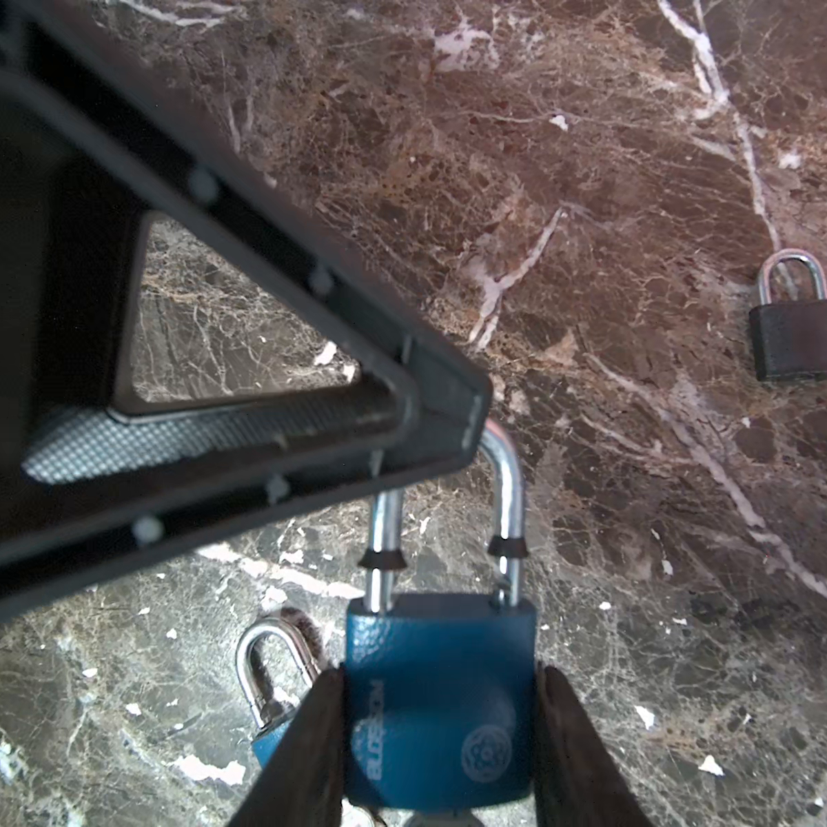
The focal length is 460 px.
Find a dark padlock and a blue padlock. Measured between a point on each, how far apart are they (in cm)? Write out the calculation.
Dark padlock: at (799, 331), depth ≈ 18.2 cm
Blue padlock: at (441, 652), depth ≈ 8.5 cm
Difference across the image ≈ 16.1 cm
Depth difference = 18.2 - 8.5 = 9.7 cm
Distance = √(difference across the image² + depth difference²) = √(16.1² + 9.7²) = 18.8 cm
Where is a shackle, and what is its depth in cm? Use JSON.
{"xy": [790, 253], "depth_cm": 18.9}
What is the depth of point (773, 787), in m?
0.17
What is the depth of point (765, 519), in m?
0.19
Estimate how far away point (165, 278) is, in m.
0.23
